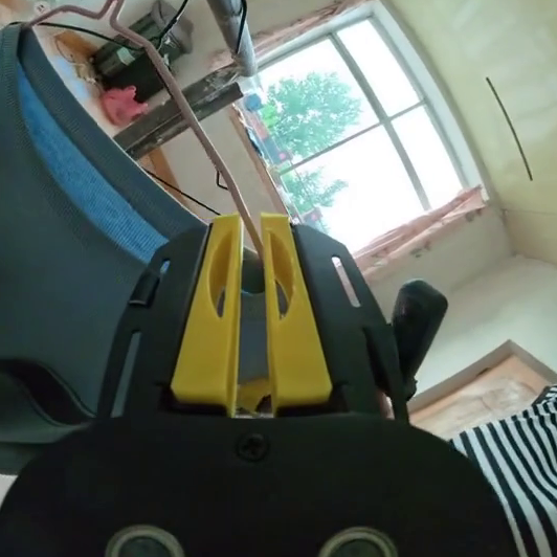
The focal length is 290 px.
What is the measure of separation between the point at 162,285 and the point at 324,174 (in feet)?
9.199

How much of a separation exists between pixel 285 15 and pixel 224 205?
1.950 m

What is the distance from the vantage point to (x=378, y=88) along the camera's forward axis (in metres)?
2.408

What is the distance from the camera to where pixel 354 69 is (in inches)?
92.73

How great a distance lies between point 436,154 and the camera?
255.2 centimetres

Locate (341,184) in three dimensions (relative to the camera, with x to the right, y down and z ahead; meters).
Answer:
(0.619, -0.876, 2.686)

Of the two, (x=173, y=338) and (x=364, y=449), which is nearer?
(x=364, y=449)

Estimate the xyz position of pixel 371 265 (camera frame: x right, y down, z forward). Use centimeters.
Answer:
(87.9, -10.7, 273.4)

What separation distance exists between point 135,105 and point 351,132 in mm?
2187

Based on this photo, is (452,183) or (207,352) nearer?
(207,352)

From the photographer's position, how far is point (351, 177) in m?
2.661

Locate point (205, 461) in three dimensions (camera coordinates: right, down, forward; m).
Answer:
(-0.013, 0.035, 0.050)

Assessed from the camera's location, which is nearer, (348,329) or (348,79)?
(348,329)

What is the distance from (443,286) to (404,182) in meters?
1.104

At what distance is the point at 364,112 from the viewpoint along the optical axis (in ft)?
8.146

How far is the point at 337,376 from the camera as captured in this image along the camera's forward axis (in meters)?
0.072

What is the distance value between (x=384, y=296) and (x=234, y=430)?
2.972 metres

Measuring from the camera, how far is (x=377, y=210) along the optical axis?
2733mm

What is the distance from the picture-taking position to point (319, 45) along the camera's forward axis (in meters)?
2.296

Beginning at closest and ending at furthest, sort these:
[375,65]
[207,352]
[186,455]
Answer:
[186,455] < [207,352] < [375,65]

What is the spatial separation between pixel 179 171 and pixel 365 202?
6.089 ft

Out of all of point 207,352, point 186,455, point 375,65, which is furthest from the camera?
point 375,65

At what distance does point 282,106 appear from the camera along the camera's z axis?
2.504m
